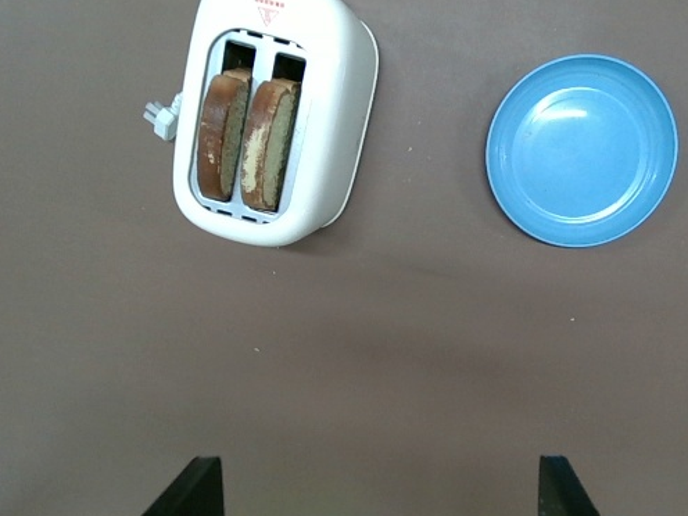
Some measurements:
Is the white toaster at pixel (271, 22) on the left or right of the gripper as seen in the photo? Left.
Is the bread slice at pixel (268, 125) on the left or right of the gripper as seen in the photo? Left.
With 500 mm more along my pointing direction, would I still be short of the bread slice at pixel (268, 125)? No.
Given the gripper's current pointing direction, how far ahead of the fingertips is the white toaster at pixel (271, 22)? About 277 mm.
